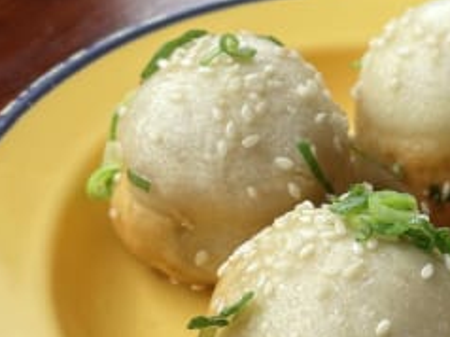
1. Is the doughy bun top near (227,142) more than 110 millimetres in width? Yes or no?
No.
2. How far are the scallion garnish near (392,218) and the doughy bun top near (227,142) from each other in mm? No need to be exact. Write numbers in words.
Forty-seven millimetres.
